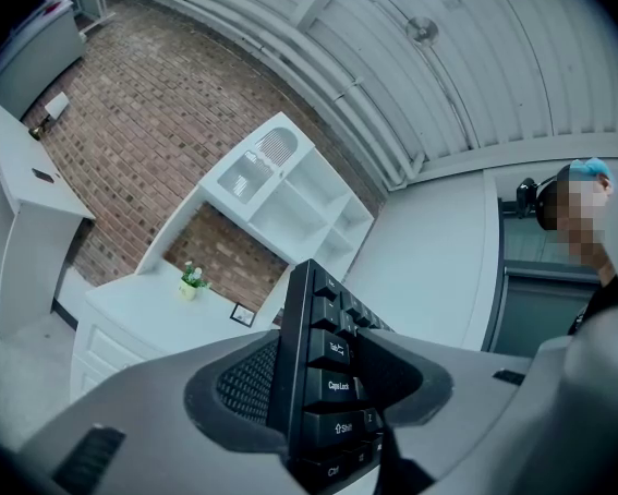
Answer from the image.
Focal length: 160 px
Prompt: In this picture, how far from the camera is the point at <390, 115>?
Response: It's roughly 1.254 m from the lens.

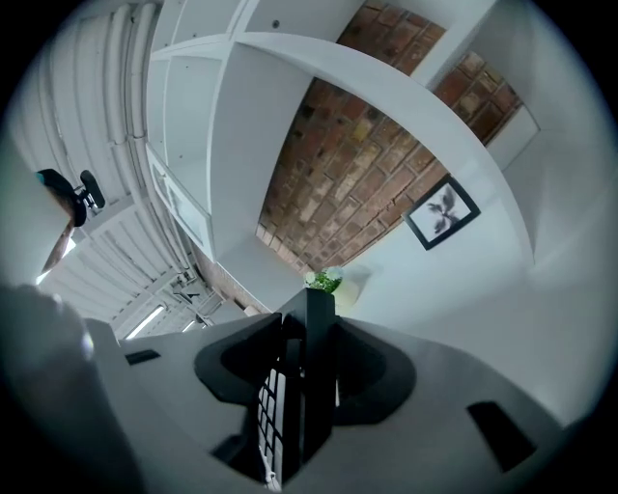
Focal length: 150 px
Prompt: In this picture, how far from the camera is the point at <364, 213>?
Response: It's roughly 0.476 m from the lens.

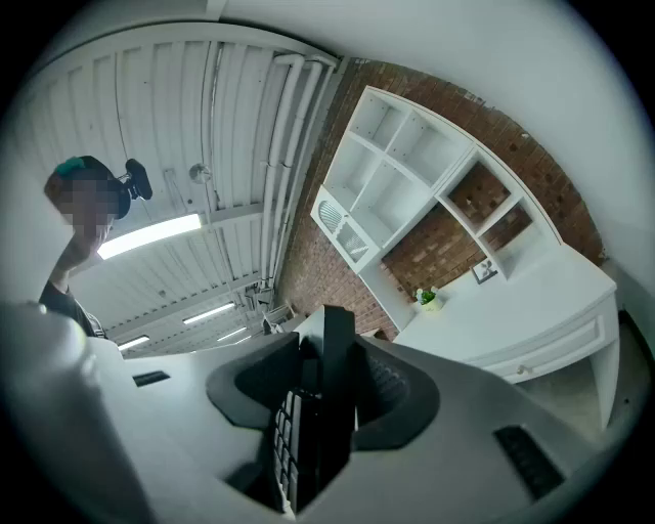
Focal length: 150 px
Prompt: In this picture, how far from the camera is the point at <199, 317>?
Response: It's roughly 2.875 m from the lens.

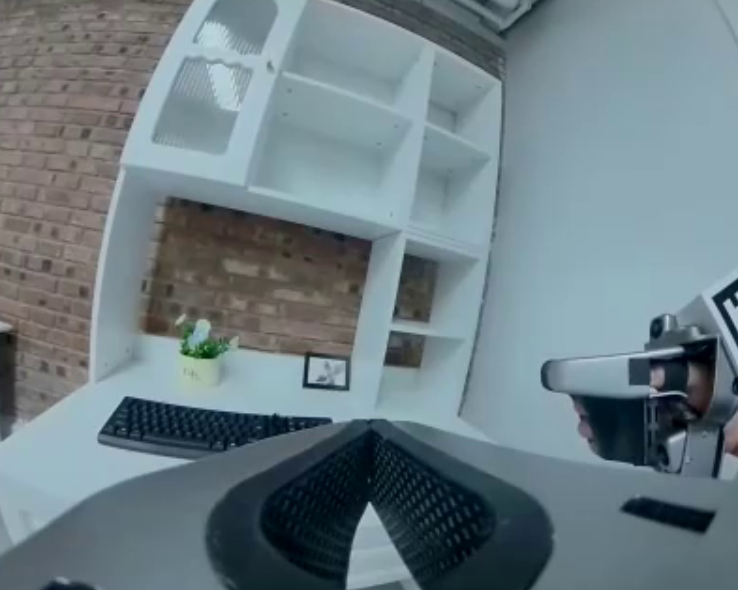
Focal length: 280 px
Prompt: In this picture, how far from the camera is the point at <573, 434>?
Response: It's roughly 0.773 m from the lens.

